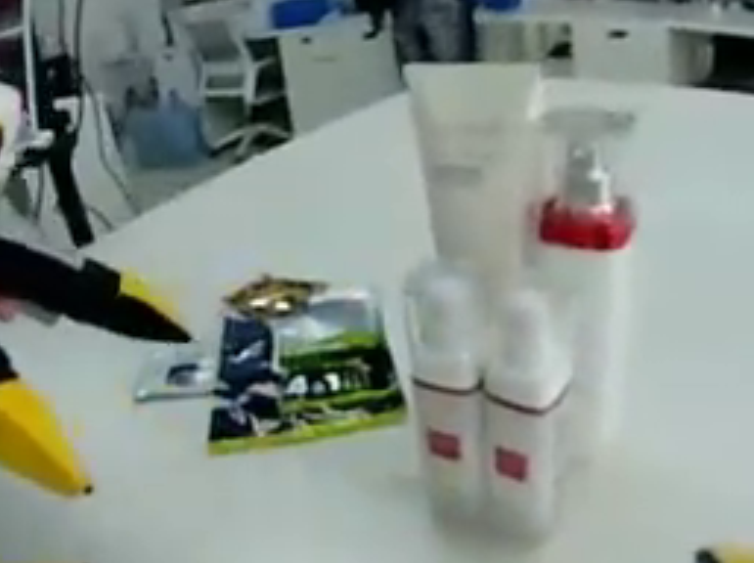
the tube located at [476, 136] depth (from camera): 24.5 cm
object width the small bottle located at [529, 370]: 2.8 cm
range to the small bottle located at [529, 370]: 20.8 cm
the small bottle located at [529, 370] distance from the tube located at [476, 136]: 9.9 cm
